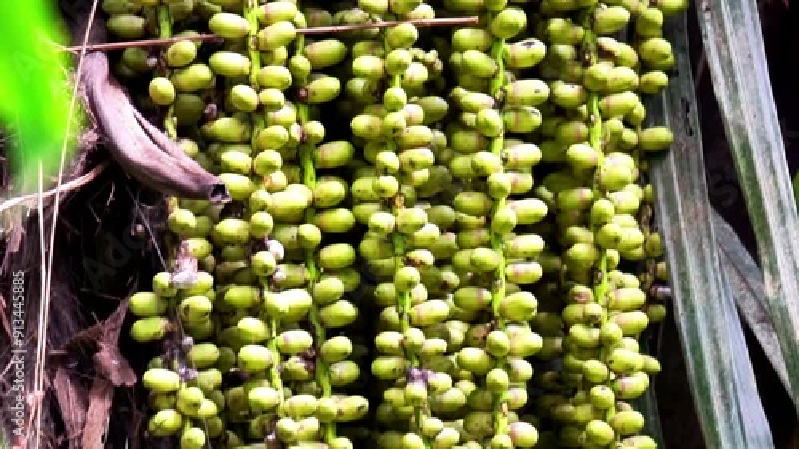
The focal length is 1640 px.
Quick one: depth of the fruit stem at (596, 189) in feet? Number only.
5.0

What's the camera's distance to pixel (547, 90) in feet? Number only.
5.0

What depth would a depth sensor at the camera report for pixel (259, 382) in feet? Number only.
4.8

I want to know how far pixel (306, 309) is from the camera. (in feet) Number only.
4.8

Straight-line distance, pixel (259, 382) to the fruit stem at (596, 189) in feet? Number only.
1.2

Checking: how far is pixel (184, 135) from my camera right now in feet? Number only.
5.0

